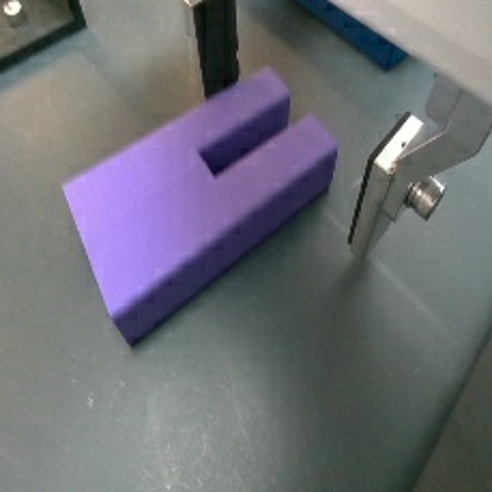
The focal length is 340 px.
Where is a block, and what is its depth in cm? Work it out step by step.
Position in the image: (170, 211)
Endpoints: (93, 269), (287, 117)
Size in pixels = sqrt((287 - 93)**2 + (269 - 117)**2) = 246 px
Actual size ~ 9.8 cm
Distance from the camera = focal length * actual size / size in pixels = 340 * 9.8 / 246 = 13.5 cm
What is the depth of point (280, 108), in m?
0.157
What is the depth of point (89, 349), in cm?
12.2
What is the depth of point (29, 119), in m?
0.176
